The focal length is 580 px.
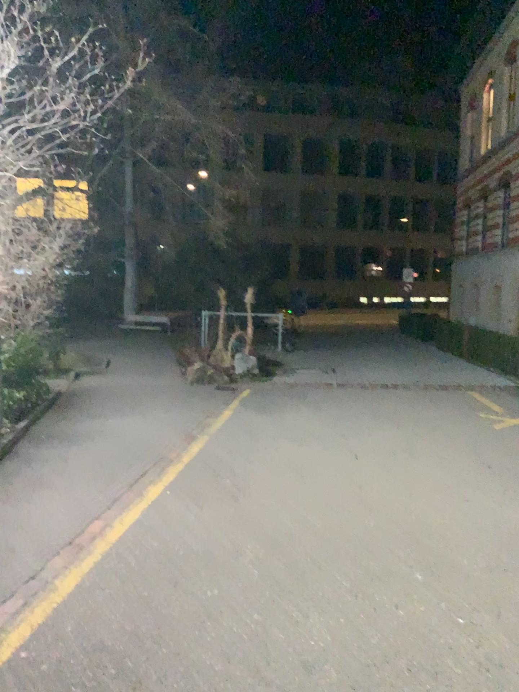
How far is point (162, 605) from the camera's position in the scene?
3031mm

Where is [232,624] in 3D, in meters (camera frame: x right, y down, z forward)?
(-0.13, 1.41, 2.84)

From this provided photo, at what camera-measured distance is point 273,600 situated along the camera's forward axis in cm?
307

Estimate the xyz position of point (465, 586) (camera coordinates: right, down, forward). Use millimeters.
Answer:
(1146, 1377, 3195)

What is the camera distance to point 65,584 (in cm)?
327

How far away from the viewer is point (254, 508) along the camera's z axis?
14.6 ft

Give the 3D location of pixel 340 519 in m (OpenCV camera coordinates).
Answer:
(0.60, 1.32, 4.20)

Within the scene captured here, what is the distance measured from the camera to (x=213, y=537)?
390 centimetres

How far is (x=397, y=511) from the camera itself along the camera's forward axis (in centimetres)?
436

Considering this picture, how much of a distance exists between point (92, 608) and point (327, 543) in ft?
5.04

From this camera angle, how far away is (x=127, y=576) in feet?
11.0

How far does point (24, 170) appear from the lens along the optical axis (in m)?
4.50

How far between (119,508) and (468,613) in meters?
2.61

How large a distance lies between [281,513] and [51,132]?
335 centimetres

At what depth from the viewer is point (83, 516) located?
4254mm
